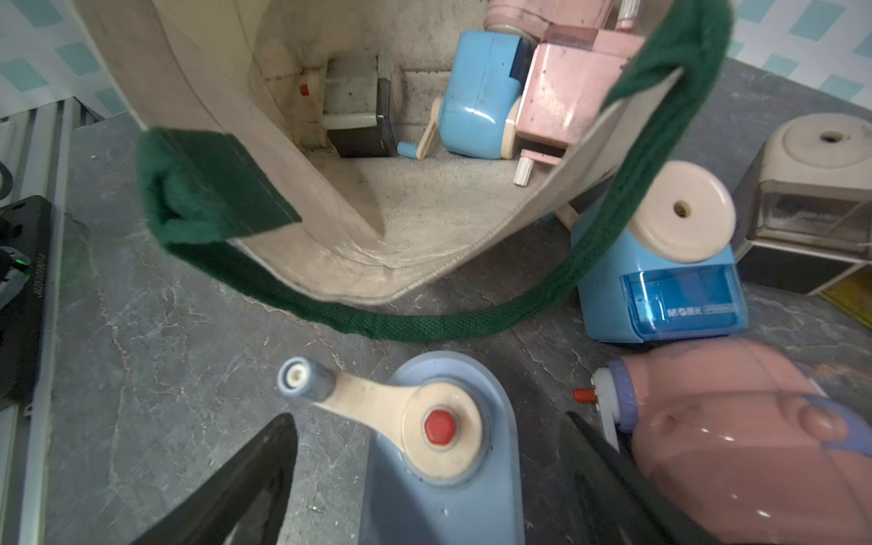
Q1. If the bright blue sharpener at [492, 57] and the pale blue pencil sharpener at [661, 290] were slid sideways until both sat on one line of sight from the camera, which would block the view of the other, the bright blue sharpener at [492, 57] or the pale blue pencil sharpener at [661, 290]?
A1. the pale blue pencil sharpener

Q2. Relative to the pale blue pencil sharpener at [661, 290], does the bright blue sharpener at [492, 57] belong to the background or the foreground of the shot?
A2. the background

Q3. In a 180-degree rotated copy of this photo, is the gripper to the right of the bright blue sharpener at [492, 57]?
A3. yes

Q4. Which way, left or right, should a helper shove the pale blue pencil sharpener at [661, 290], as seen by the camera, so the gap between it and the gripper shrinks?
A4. left

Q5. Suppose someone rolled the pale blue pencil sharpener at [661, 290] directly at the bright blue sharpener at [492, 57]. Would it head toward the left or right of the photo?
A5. left

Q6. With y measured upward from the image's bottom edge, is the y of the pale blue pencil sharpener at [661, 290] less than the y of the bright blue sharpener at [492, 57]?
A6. yes

